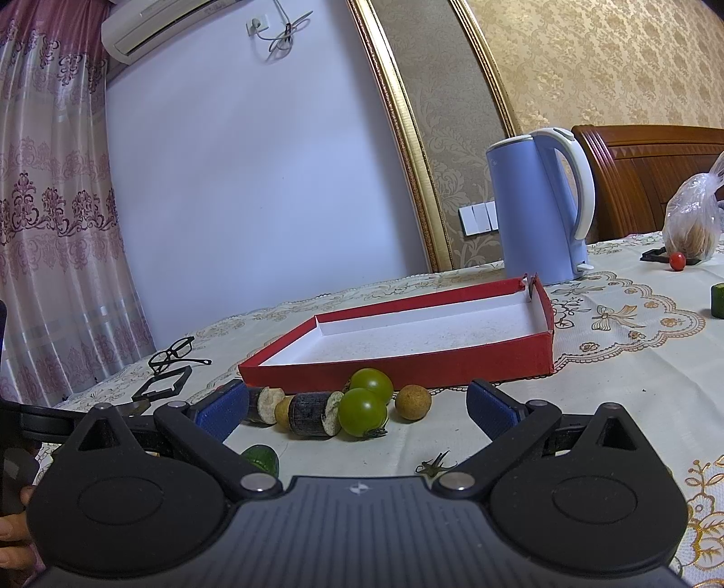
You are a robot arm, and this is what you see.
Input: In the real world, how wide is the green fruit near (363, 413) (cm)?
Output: 3.3 cm or so.
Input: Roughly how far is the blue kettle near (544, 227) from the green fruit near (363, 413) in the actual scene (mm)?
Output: I'd say 391 mm.
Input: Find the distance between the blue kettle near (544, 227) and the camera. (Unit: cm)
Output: Roughly 43.5 cm from the viewpoint.
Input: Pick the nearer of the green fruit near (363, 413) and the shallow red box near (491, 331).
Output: The green fruit is closer.
